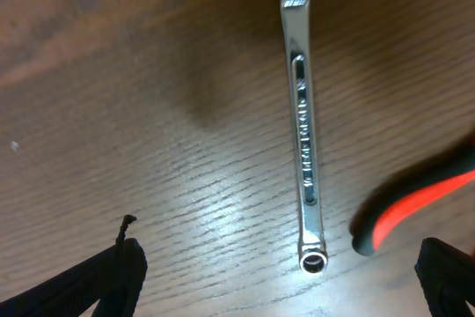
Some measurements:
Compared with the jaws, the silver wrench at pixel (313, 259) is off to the right.
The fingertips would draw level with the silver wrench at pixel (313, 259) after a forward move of 0.05 m.
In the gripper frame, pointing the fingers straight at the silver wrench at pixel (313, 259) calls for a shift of 0.02 m to the right and 0.05 m down.
